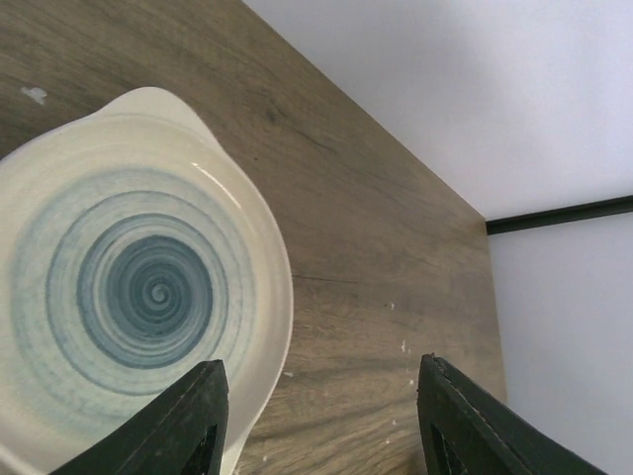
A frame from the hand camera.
fingertip plane to the white plate @ (x=145, y=267)	110 mm.
the white plate @ (x=145, y=267) left/right of gripper	Left.
